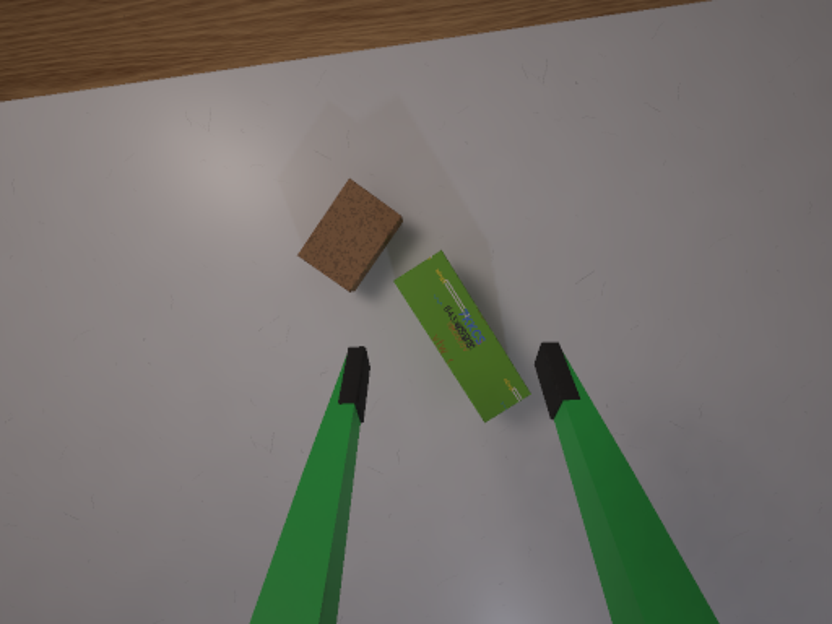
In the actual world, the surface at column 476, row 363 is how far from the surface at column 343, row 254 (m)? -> 0.134 m
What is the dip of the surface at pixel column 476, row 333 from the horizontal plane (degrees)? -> 0 degrees
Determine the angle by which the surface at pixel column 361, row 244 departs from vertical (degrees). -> 90 degrees
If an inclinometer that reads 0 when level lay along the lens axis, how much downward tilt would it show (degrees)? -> 85 degrees
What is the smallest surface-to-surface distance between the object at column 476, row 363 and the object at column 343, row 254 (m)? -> 0.024 m
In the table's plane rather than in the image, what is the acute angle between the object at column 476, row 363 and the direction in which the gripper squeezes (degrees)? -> 59 degrees
